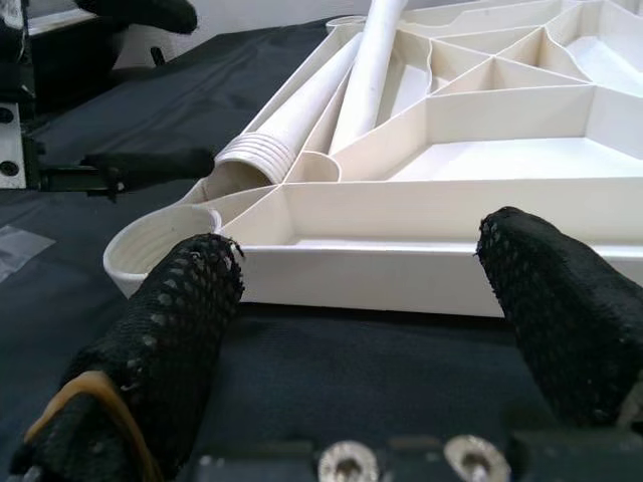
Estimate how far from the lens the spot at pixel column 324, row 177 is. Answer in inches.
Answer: 9.0 in.
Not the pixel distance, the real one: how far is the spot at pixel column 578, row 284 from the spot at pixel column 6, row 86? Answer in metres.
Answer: 0.182 m.
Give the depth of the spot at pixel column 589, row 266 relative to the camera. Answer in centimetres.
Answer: 6.9 cm.
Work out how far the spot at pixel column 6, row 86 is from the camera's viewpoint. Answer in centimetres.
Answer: 14.3 cm.
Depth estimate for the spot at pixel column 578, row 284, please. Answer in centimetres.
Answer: 6.6 cm.
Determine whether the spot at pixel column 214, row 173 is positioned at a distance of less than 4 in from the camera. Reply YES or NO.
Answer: NO.
